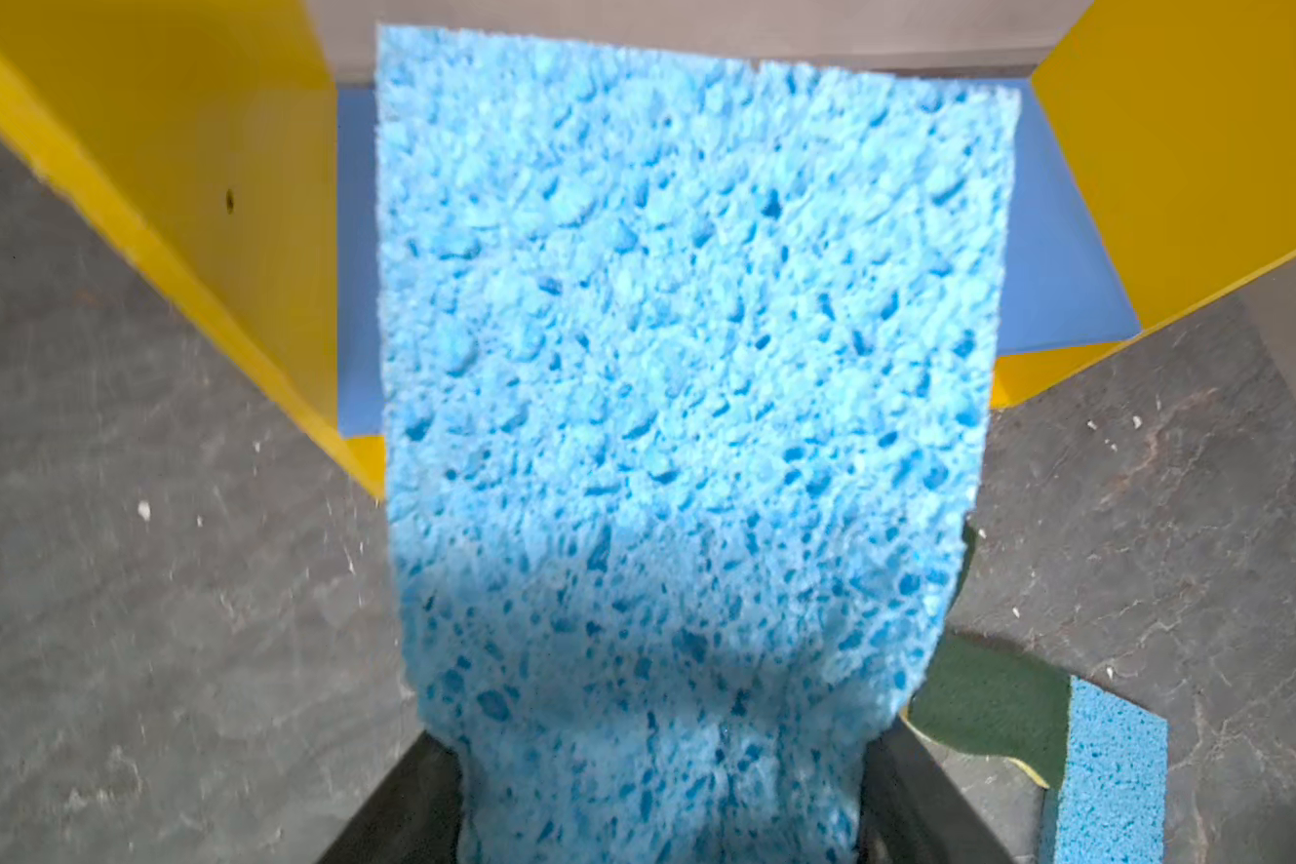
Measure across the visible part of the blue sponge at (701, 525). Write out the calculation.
Real size ~ 7.1 cm
Edges: (390, 497), (961, 549)
Size in the image = sqrt((961 - 390)**2 + (549 - 497)**2) = 573 px
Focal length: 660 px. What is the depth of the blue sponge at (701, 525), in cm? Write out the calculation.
Distance = focal length * real size / size in the image = 660 * 7.1 / 573 = 8.2 cm
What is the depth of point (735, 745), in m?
0.09
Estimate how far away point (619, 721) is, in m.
0.08
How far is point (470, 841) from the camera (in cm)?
8.3
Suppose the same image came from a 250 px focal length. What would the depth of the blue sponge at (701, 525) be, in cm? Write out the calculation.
Distance = focal length * real size / size in the image = 250 * 7.1 / 573 = 3.1 cm
